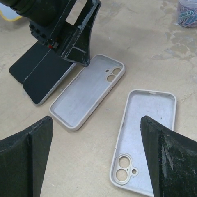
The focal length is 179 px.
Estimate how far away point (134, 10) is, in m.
0.400
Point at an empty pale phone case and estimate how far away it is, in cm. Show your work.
Position in the image: (87, 92)
Edge pixels: (60, 122), (113, 59)
Size in pixels = √((113 − 60)² + (122 − 59)²) = 82 px
True size ≈ 15.4 cm
Distance = focal length × true size ÷ size in pixels = 179 × 15.4 ÷ 82 = 33.6 cm
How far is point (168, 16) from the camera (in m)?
0.363
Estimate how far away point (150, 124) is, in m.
0.124
